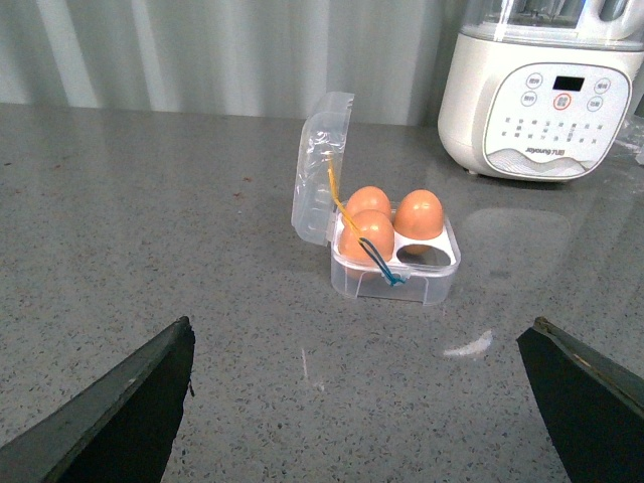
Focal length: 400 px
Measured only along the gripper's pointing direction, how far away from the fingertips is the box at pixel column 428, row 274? 6.6 inches
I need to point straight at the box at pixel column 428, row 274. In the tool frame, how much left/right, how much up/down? right: 2.7 inches / down: 3.7 inches
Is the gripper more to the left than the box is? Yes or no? yes
